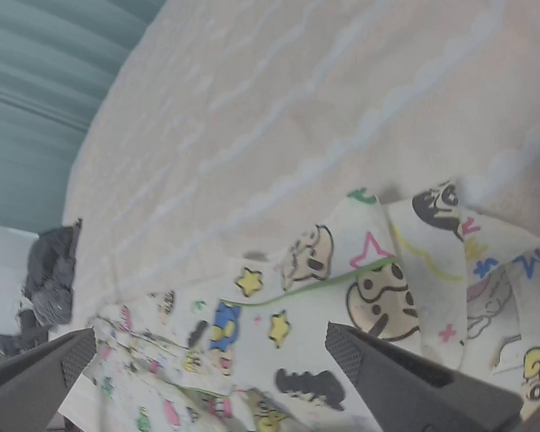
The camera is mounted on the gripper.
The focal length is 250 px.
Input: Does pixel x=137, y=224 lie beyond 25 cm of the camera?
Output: yep
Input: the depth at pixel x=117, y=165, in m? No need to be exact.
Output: 0.56 m
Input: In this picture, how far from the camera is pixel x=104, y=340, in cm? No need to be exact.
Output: 34 cm
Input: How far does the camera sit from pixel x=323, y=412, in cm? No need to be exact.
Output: 15 cm
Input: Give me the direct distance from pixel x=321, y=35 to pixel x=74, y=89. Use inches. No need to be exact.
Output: 64 in
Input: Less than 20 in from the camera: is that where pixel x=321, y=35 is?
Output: yep
